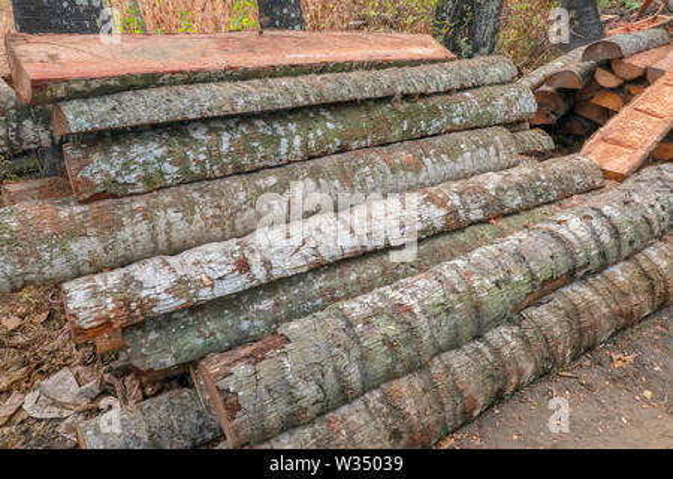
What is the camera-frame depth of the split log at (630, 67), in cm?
488.3
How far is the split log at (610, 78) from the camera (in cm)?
502.3
